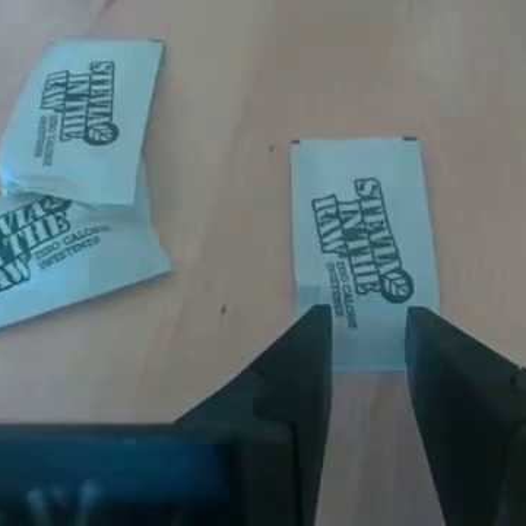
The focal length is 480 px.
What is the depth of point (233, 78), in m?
0.14
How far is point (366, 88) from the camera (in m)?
0.14
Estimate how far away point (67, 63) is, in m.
0.14
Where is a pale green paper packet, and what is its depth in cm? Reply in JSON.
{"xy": [363, 235], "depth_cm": 12.0}
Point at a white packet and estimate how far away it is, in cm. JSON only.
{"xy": [67, 155], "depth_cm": 11.7}
